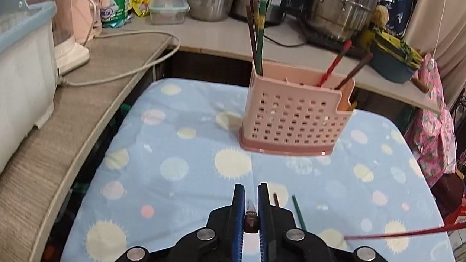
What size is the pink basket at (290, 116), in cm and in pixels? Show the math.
True span ≈ 15.8 cm
Opposite edges: (290, 154), (305, 68)
Span in the image = √((305 − 290)² + (154 − 68)²) = 87 px
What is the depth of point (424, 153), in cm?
86.8
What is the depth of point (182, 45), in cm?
60.3
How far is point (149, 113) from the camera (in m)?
0.426
